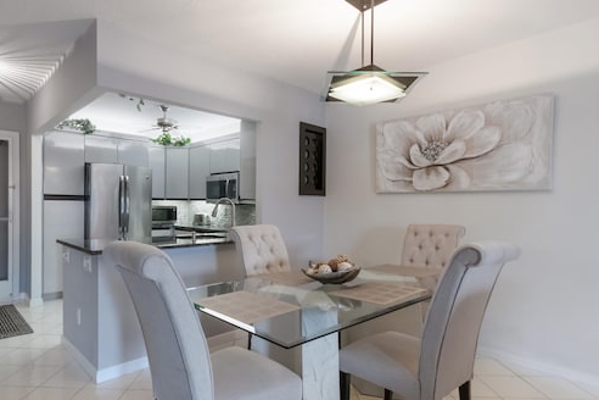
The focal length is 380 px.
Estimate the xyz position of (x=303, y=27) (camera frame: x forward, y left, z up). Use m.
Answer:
(2.56, -0.03, 1.17)

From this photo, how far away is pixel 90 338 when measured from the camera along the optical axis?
253 centimetres

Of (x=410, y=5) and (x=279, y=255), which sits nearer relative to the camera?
(x=410, y=5)

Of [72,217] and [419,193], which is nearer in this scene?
[419,193]

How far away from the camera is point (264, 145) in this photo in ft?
11.5

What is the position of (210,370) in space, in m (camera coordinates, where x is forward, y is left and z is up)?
(1.36, 0.32, -0.61)

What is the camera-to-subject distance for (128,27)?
2.46m

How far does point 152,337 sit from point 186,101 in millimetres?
1908

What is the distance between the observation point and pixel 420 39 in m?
2.82

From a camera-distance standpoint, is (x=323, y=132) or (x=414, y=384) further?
(x=323, y=132)

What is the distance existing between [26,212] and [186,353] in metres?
4.12

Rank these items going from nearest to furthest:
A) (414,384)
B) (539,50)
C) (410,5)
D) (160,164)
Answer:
(414,384) < (410,5) < (539,50) < (160,164)

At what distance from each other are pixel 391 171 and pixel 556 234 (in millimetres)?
1324

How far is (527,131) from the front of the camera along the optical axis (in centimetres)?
280

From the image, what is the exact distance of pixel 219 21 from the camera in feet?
7.97

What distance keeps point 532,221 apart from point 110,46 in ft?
10.4

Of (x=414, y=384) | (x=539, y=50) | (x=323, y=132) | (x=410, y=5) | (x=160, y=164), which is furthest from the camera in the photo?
(x=160, y=164)

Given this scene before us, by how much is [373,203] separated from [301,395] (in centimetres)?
239

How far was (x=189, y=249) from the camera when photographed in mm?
2907

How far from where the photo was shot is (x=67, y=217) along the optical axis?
14.5ft

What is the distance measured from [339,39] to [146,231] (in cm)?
355

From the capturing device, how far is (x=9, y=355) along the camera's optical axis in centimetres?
277

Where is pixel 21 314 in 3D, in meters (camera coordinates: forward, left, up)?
(3.81, 2.89, -1.18)
